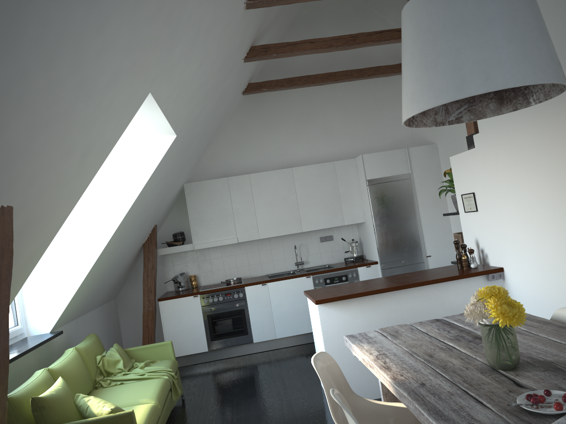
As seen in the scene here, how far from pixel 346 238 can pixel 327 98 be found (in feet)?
6.96

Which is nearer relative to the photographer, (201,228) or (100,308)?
(100,308)

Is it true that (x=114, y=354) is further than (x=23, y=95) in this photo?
Yes

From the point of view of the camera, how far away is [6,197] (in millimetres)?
2237

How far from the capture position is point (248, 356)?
6.29 m

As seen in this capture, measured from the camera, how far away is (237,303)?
6.35 meters

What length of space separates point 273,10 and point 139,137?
7.47 ft

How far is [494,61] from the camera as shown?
1884mm

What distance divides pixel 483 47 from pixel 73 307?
14.1 feet

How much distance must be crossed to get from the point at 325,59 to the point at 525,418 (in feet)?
21.1

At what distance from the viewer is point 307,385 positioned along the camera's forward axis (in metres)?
4.79

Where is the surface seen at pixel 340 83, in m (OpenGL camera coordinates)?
(0.86, 1.93, -7.38)

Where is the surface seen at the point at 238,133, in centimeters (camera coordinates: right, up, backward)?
(-65, 116, -720)

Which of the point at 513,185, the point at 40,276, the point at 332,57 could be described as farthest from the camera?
the point at 332,57

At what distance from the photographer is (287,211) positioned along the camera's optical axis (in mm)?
6750

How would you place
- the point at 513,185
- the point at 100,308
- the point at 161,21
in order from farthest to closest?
1. the point at 100,308
2. the point at 513,185
3. the point at 161,21

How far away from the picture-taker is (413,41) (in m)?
2.11

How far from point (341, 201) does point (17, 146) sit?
5.14 m

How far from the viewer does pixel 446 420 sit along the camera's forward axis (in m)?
1.77

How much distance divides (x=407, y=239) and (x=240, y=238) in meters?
2.25

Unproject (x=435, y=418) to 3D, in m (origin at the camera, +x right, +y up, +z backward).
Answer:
(0.56, -0.76, -1.80)

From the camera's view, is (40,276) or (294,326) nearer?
(40,276)

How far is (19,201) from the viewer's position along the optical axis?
2384mm
